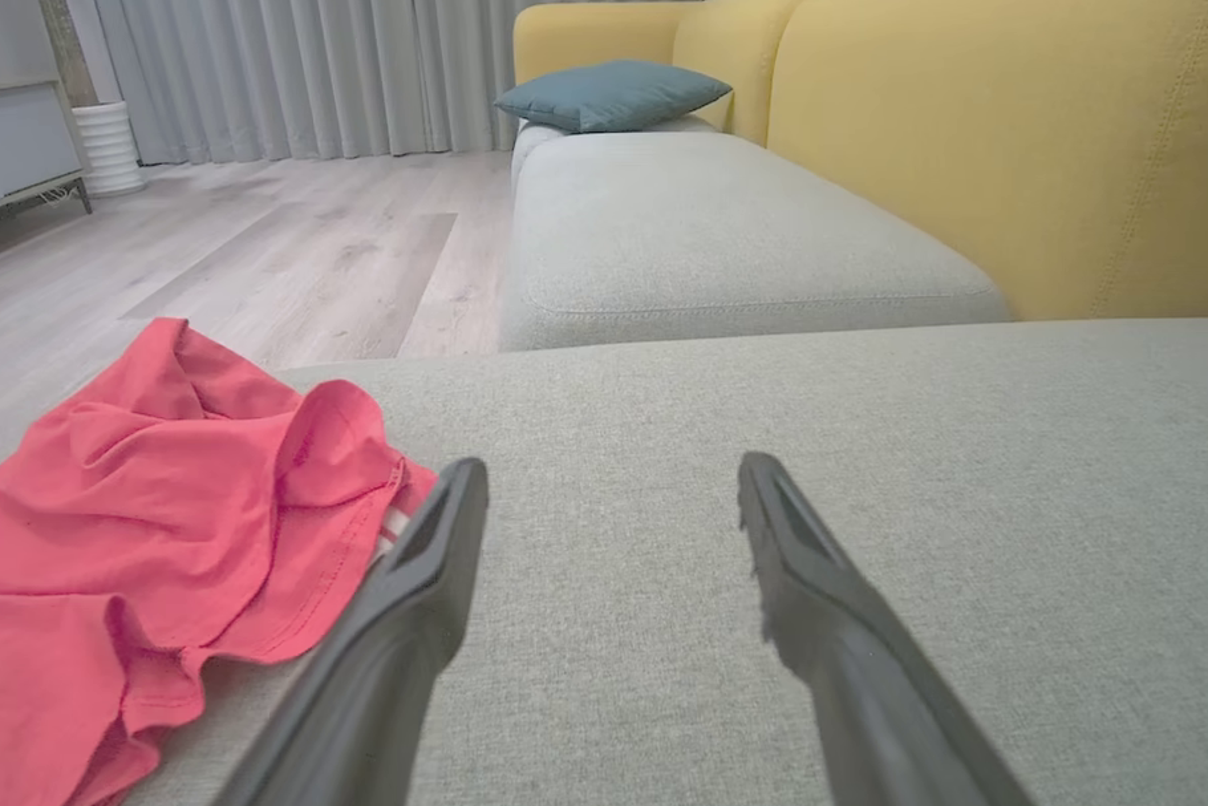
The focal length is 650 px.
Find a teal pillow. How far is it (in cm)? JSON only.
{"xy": [617, 96], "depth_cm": 162.2}
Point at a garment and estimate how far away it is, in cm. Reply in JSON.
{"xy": [158, 547], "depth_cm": 26.8}
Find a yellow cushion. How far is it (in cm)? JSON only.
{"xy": [1119, 109], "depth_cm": 60.2}
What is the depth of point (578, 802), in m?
0.203
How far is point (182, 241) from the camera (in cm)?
211.9
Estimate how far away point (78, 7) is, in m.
2.892
